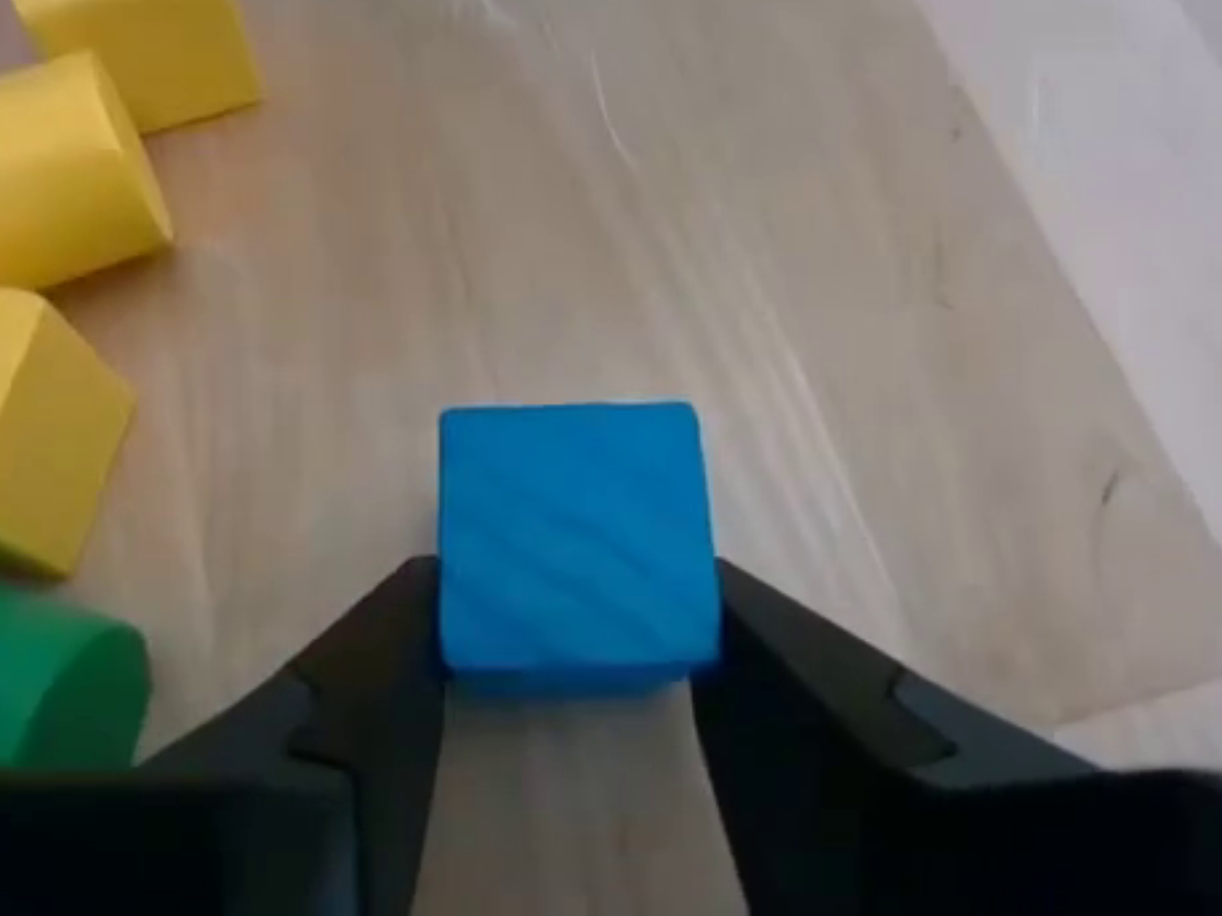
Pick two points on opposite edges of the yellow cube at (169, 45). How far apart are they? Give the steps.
Actual size ≈ 3.0 cm
Opposite edges: (41, 45), (246, 45)
Apparent size = 246 - 41 = 205 px
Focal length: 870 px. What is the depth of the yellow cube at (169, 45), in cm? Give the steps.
Distance = focal length * actual size / apparent size = 870 * 3.0 / 205 = 12.7 cm
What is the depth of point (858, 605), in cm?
12.0
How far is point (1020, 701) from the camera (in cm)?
11.5
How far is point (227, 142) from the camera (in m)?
0.149
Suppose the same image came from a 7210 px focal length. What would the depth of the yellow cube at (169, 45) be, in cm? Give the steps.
Distance = focal length * actual size / apparent size = 7210 * 3.0 / 205 = 105.5 cm
